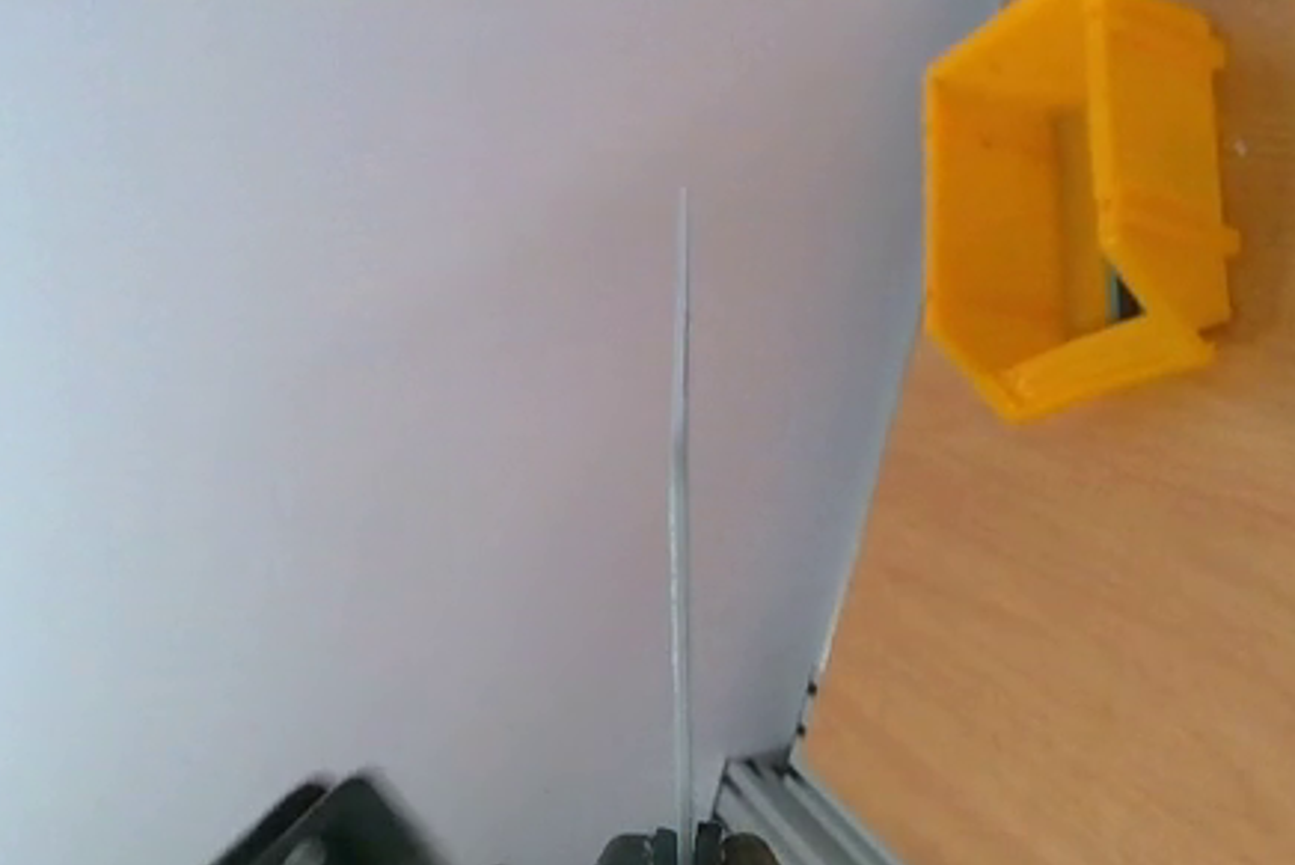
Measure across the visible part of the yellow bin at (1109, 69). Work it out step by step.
True size ≈ 13.3 cm
Edges: (928, 179), (1216, 179)
Size in pixels = 1216 - 928 = 288 px
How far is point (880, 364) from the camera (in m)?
0.782
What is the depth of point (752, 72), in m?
0.696
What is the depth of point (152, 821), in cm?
68.0
